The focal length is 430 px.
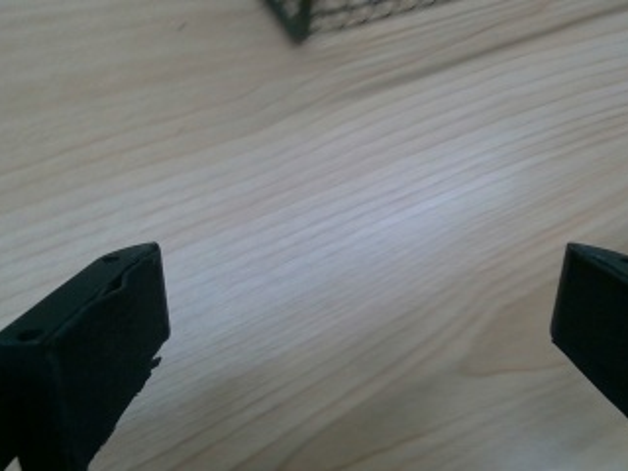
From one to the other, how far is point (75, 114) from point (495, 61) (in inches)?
7.05

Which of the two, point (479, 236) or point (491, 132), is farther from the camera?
point (491, 132)

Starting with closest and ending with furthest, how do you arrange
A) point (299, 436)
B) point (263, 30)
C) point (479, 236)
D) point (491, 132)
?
point (299, 436) → point (479, 236) → point (491, 132) → point (263, 30)

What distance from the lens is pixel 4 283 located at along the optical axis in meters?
0.130

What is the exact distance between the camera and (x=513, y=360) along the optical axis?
12.8 centimetres

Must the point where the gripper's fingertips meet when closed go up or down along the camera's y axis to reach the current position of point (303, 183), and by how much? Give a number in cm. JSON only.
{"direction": "up", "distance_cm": 2.6}

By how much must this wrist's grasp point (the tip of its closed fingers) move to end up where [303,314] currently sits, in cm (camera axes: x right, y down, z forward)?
(-1.4, 1.7, 1.8)

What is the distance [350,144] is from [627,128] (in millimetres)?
119

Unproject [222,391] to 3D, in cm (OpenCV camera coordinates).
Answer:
(-2.5, 4.4, 11.9)

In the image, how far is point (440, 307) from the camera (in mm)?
135

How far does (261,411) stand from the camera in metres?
0.117

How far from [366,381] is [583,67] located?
17.7cm

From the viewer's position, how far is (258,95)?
173 mm

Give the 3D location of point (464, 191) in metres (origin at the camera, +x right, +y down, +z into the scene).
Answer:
(0.055, -0.016, 0.157)

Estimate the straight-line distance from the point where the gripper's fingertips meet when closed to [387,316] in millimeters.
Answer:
29

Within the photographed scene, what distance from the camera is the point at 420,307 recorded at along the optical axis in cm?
13.4

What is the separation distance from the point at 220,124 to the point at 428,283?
0.319ft

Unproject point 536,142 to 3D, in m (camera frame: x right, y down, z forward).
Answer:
(0.090, -0.038, 0.171)

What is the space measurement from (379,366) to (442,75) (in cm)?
12.9

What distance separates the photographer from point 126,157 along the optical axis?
6.08 inches

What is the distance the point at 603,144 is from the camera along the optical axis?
0.172 metres

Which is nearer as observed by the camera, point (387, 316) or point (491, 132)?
point (387, 316)

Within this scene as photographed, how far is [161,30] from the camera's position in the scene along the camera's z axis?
188mm

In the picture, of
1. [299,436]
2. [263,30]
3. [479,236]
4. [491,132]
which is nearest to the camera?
[299,436]

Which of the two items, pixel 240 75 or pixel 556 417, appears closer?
pixel 556 417

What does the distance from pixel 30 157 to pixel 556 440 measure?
0.192 metres

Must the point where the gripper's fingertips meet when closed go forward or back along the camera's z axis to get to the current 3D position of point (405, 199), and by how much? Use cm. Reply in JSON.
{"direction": "forward", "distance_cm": 4.0}
